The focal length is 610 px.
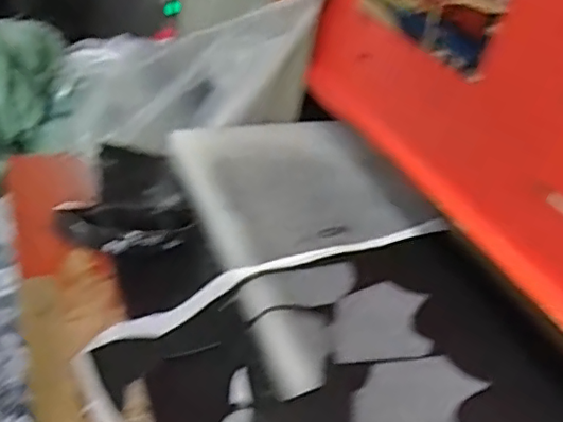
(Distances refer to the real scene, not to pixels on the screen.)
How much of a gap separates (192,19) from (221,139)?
66.0 cm

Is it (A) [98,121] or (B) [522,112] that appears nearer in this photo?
(B) [522,112]

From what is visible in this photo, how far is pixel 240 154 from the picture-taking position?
0.881 metres

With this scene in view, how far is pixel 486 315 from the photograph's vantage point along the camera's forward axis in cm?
72.3

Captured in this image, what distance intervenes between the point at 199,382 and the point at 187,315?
0.320 feet

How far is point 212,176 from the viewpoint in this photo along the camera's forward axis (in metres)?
0.823

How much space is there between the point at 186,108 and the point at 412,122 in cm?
40.1

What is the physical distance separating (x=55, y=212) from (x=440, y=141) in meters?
0.502

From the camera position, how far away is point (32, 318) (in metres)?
0.589

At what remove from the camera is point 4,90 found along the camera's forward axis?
1537 mm

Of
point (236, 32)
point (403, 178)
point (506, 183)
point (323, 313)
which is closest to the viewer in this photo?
point (323, 313)

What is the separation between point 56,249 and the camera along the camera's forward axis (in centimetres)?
71.7

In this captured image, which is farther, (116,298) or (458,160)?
(458,160)

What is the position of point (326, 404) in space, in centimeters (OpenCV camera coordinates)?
(4.2, 18.4, 58.5)

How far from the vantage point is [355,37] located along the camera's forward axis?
0.954m

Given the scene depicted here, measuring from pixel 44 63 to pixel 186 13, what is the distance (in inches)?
16.26

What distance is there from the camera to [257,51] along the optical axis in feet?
3.293

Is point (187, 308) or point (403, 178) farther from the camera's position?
point (403, 178)

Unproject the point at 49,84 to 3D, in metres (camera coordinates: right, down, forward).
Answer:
(-0.588, -0.321, 1.515)

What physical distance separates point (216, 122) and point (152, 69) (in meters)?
0.197

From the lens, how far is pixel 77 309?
2.089 feet

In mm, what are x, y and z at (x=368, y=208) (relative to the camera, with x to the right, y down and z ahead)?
(116, -3, 837)

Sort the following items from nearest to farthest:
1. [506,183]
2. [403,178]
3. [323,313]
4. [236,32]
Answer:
[323,313] → [506,183] → [403,178] → [236,32]
